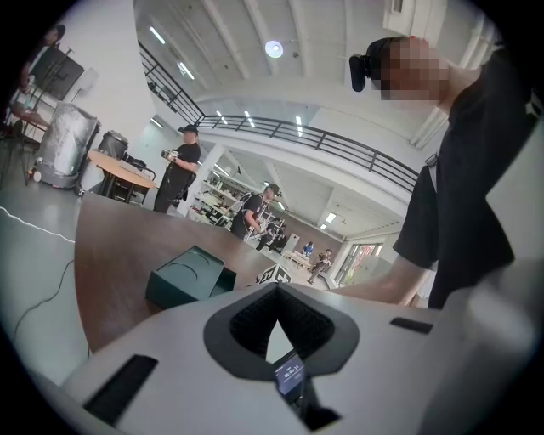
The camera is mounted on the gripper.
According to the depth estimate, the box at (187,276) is 0.28 m from the camera.
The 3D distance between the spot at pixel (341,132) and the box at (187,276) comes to 3.83 m.
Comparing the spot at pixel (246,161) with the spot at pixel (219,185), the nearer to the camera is the spot at pixel (219,185).
